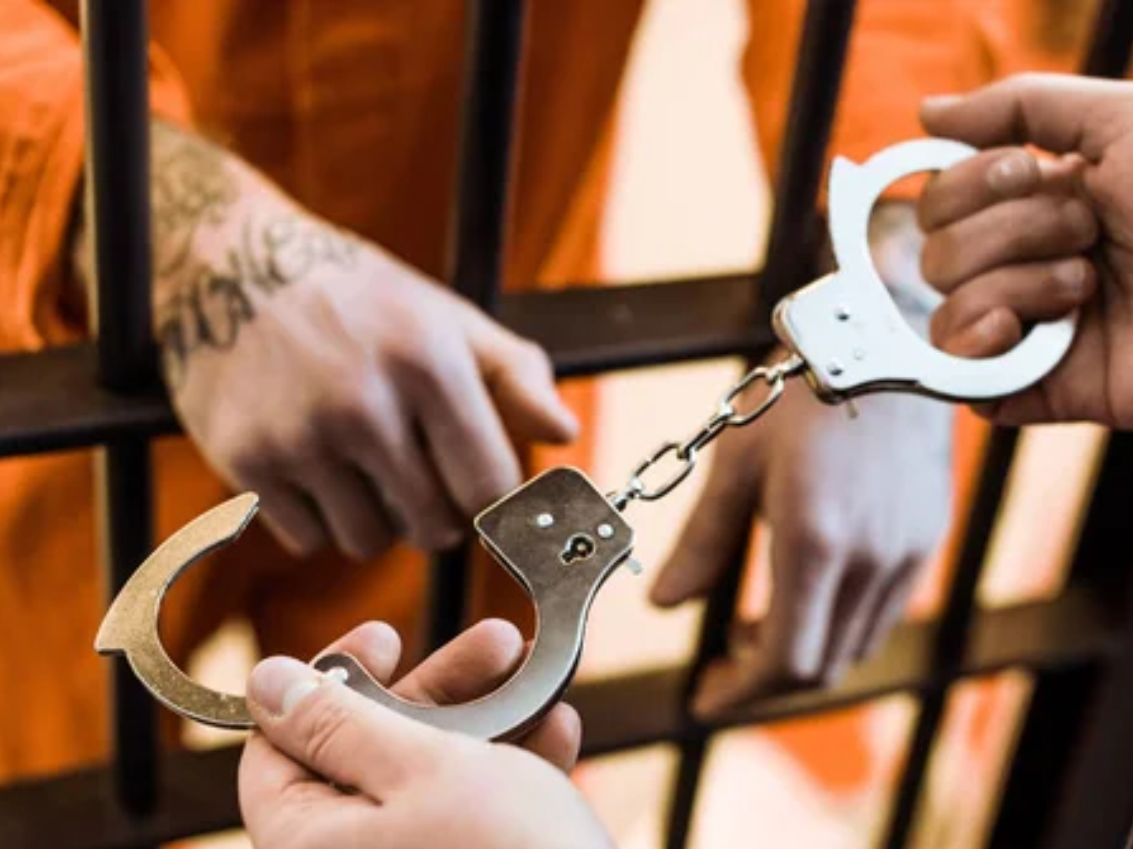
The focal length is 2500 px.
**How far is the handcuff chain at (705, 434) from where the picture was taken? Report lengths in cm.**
58.2

